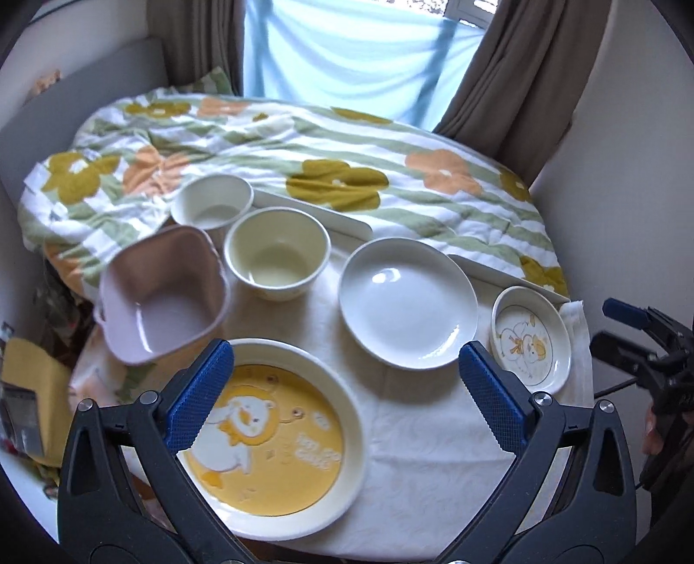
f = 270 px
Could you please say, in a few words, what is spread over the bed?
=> A striped, flowered blanket
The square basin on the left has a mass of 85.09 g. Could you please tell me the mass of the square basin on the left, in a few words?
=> 85.09 g
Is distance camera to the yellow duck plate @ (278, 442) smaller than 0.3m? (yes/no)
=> yes
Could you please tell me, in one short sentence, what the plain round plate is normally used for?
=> It is normally used for serving food.
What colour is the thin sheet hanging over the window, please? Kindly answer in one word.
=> Blue
